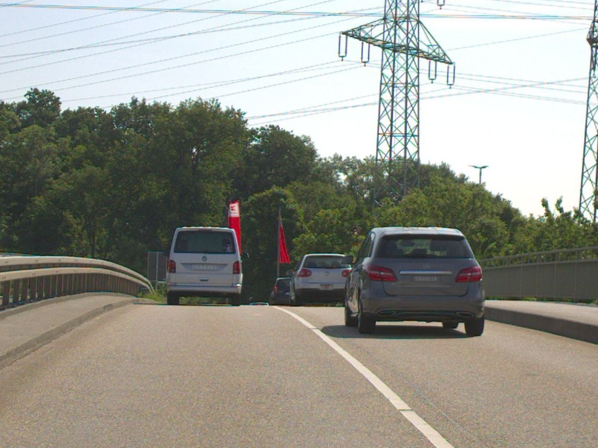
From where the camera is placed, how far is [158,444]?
11770 mm

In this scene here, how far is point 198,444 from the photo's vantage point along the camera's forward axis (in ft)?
38.6

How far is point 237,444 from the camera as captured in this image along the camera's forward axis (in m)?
11.8

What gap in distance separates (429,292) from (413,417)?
457 inches

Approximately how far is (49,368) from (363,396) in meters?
3.44

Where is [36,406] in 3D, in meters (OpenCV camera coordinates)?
(-1.93, 1.34, 13.81)

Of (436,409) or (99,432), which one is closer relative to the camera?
(99,432)

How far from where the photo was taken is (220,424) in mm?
13011

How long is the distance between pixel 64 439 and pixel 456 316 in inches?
564

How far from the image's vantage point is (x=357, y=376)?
17468mm

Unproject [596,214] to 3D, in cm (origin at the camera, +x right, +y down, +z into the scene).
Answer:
(1191, -39, 7539)

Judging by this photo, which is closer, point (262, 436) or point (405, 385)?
point (262, 436)

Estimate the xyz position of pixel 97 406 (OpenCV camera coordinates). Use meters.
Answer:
(-1.51, 1.36, 14.09)

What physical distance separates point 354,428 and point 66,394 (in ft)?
9.96

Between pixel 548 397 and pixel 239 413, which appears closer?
pixel 239 413

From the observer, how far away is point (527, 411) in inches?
574

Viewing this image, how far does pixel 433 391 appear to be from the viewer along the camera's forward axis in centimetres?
1606

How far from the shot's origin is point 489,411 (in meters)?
14.5

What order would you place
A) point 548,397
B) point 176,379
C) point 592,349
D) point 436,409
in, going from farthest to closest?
point 592,349 > point 176,379 > point 548,397 > point 436,409

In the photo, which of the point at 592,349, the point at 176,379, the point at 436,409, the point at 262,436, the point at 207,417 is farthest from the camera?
the point at 592,349

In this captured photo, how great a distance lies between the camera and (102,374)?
1707cm

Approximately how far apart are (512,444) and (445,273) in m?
13.2

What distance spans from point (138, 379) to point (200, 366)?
5.87ft
